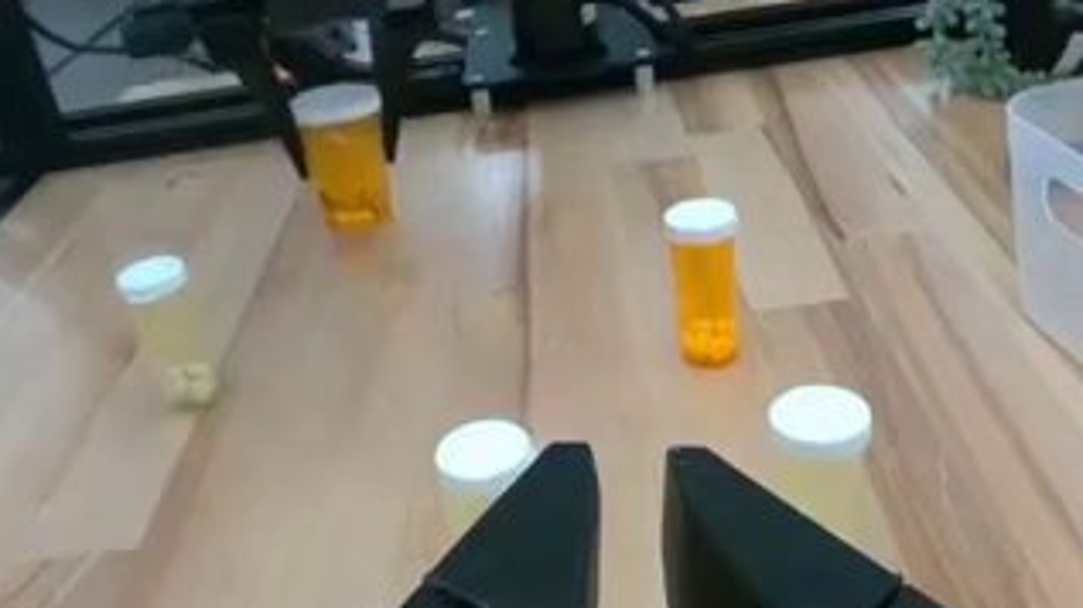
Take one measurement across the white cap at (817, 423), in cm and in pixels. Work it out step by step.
True span ≈ 2.6 cm
Endpoints: (770, 423), (872, 423)
Span in the image = 872 - 770 = 102 px
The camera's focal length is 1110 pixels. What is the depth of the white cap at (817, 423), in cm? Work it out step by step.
Distance = focal length × true span / span in the image = 1110 × 2.6 / 102 = 28.3 cm
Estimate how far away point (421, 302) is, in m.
0.511
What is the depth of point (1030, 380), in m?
0.392
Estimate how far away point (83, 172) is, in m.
0.738
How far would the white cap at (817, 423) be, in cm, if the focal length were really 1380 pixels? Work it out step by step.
Distance = focal length × true span / span in the image = 1380 × 2.6 / 102 = 35.2 cm
